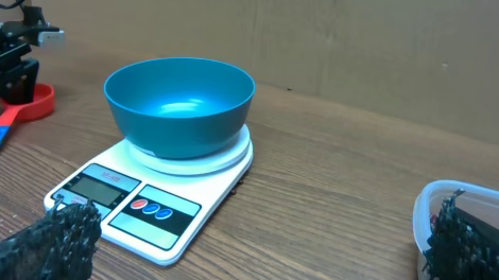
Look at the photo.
Question: How far apart are the fingertips and the white scale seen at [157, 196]?
A) 27.6 cm
B) 13.4 cm
C) 57.0 cm
Answer: A)

Question: Compute the distance between the fingertips and the blue bowl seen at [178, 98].
A) 4.2 cm
B) 18.3 cm
C) 8.7 cm
D) 38.5 cm
Answer: D)

